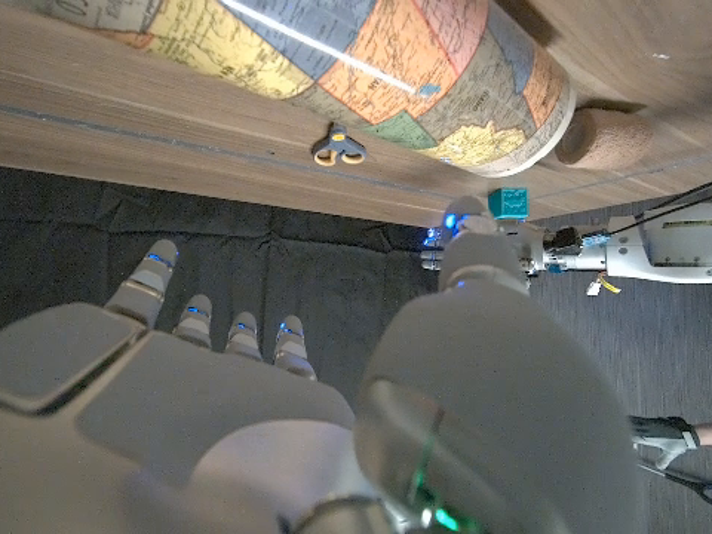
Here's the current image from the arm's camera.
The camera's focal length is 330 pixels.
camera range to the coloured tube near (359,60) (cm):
18.0
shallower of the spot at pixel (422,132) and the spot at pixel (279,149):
spot at pixel (422,132)
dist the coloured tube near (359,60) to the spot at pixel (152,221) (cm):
73.9
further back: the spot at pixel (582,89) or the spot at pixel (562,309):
spot at pixel (562,309)
